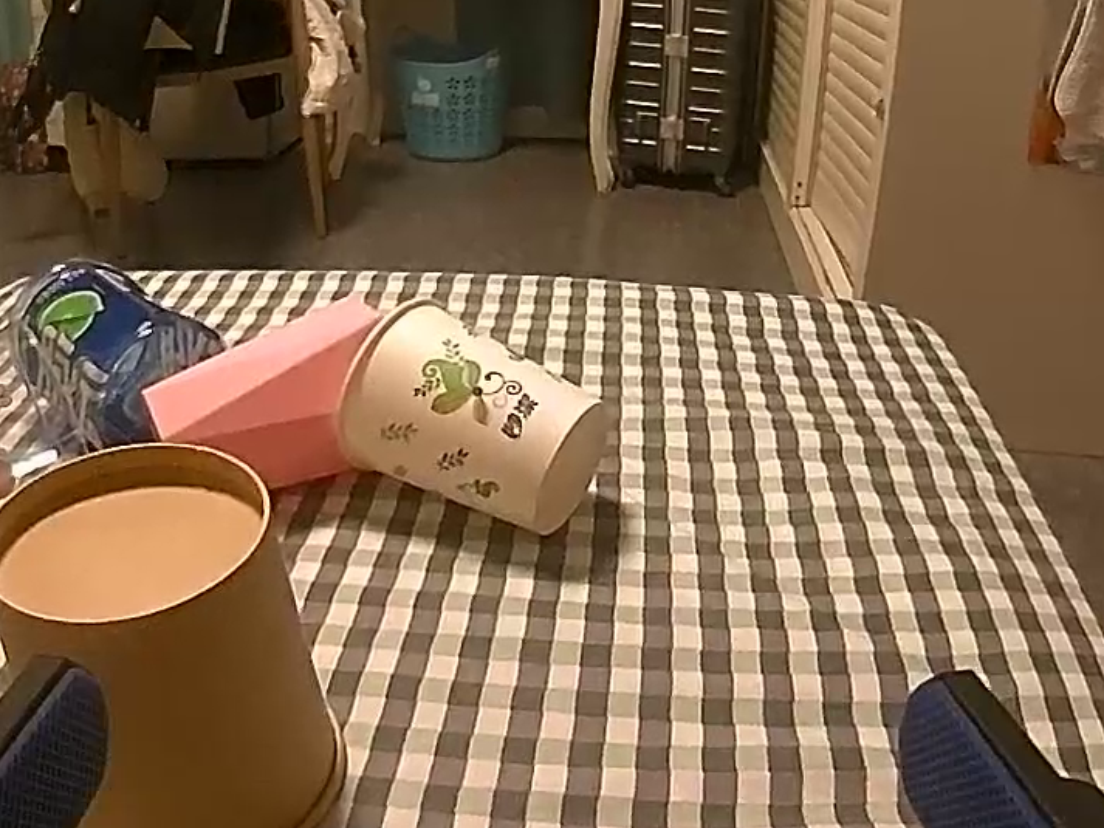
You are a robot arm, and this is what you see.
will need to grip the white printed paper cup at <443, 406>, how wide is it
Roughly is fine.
2 in

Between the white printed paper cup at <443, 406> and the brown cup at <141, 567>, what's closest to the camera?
the brown cup

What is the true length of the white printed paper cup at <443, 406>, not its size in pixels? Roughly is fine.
4 in

